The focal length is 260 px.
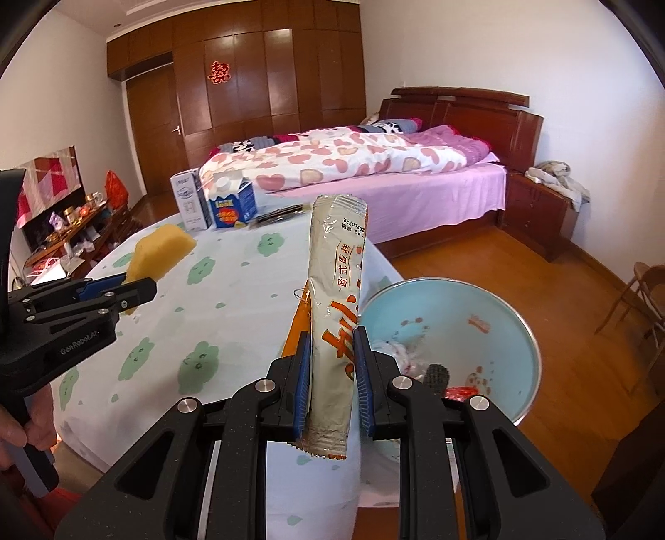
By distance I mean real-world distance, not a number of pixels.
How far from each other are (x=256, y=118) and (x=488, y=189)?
2922 mm

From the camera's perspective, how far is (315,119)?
10.443ft

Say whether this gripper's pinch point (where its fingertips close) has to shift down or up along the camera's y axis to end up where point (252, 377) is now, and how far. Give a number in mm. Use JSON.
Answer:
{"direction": "down", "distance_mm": 55}

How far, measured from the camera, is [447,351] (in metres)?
0.363

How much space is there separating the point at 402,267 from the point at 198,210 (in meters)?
1.096

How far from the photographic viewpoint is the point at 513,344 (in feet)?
0.824

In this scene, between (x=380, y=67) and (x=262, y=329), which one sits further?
(x=380, y=67)

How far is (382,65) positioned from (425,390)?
3875 millimetres

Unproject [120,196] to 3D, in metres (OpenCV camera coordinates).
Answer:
(-1.773, -0.649, 1.580)

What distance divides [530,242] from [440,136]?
102.6cm

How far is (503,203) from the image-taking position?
59.98 inches

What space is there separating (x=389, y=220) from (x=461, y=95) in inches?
65.65

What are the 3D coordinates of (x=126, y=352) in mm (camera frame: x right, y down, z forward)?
(-246, 97, 230)

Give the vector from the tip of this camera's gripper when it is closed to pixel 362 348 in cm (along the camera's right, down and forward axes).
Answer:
(1.3, -0.5, -2.6)

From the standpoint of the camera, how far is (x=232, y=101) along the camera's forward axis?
263.0 cm

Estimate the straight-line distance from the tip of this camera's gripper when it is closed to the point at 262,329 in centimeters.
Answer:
14.6

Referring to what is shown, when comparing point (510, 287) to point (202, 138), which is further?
point (202, 138)

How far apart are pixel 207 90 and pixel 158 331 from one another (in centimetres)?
349.4

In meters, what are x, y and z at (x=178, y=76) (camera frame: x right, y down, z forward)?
(-1.916, -2.501, 2.112)

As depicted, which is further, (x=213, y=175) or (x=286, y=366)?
(x=213, y=175)

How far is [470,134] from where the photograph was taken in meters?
1.663

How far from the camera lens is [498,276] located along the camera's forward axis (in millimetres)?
1217

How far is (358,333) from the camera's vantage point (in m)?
0.115

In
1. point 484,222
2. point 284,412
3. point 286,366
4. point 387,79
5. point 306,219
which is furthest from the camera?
point 387,79

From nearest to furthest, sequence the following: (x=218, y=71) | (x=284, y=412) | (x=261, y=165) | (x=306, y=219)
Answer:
(x=284, y=412), (x=306, y=219), (x=261, y=165), (x=218, y=71)

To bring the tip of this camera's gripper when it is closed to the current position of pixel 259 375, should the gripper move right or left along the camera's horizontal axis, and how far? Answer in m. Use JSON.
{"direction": "left", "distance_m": 0.062}

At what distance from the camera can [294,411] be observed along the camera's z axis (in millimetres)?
71
